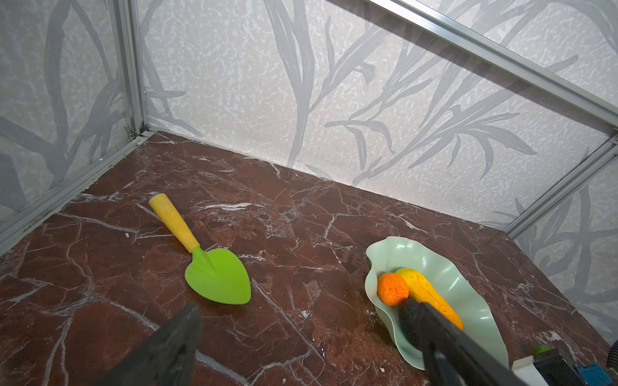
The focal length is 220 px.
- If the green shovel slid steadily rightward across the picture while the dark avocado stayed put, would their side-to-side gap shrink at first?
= yes
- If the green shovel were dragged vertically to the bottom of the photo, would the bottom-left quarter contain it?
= yes
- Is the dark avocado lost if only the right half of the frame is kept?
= no
